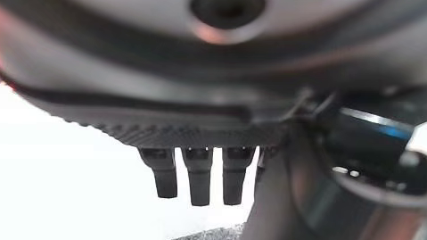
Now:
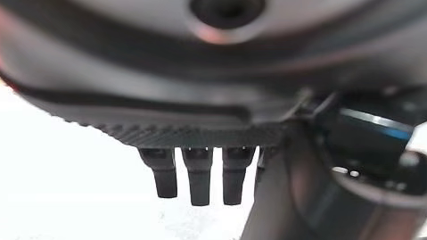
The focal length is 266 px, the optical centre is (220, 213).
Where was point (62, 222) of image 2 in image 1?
[78, 210]
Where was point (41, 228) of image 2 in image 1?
[58, 217]
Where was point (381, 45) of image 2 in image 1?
on the gripper
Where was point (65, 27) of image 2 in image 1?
on the gripper
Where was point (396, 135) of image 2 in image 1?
on the gripper
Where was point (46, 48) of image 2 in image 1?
on the gripper
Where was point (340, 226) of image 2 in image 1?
on the gripper
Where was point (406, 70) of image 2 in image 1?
on the gripper
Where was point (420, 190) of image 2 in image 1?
on the gripper
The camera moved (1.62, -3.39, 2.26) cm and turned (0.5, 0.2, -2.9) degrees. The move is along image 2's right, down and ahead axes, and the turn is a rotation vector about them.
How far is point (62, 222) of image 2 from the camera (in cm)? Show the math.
In image 1: (78, 210)
Lens distortion: small
Without the rotation = (78, 210) rotated by (-0.5, -0.2, 2.9) degrees = (77, 205)
Parallax in y = 205 - 222 = -17 px
Pixels from centre = 205 - 213 = -8 px
Depth = (focal length · move down - pixels from centre · move ahead) / parallax = (266 · (-3.39) - (-8) · 2.26) / (-17) = (-901.74 - (-18.08)) / (-17) = -883.66 / (-17) = 52.0 cm
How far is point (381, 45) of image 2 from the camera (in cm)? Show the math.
In image 1: it moves with the camera, so can't triangulate
Estimated depth ≈ 4.6 cm
